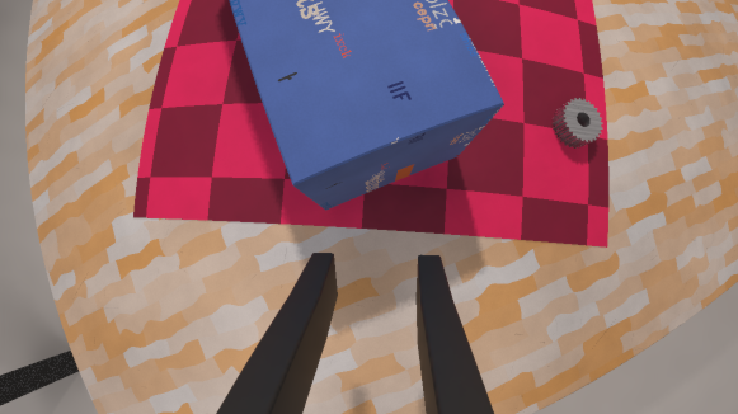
[request] how much to move the arm left or right and up or down so it lines up with the box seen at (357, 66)
[A] left by 1 cm and down by 7 cm [B] left by 1 cm and up by 7 cm
[reply] B
[request] Does the TCP fall short of the box after 8.8 cm along its heading?
[A] No [B] Yes
[reply] A
[request] How far does the TCP still need to travel forward to reach the level of the gear?
[A] 20 cm [B] 54 cm [C] 33 cm [D] 13 cm
[reply] D
